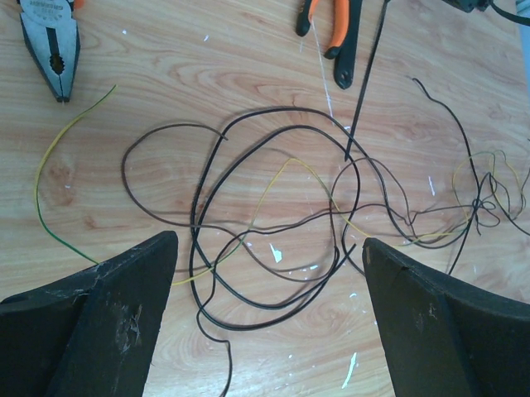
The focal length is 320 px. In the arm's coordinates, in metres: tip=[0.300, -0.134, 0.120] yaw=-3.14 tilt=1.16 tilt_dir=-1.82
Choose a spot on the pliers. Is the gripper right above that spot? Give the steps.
Pliers: pixel (50, 31)
Spot straight below the gripper: (197, 250)
Offset right in the image ~ -0.109 m
Offset up in the image ~ 0.125 m
Image right, in the arm's axes = (cos(yaw), sin(yaw)) = (cos(-3.14), sin(-3.14)) = (-1.000, -0.002)
Image up, in the arm's axes = (-sin(yaw), cos(yaw)) = (0.002, -1.000)
Move = offset right * image right + offset up * image up = -0.109 * (-1.000, -0.002) + 0.125 * (0.002, -1.000) = (0.109, -0.125) m
New position = tip + move = (0.300, -0.134) + (0.109, -0.125) = (0.409, -0.259) m
Length of the move = sqrt(0.109**2 + (-0.125)**2) = 0.166 m
Lined up (within 0.02 m)? 0.166 >= 0.02, so no
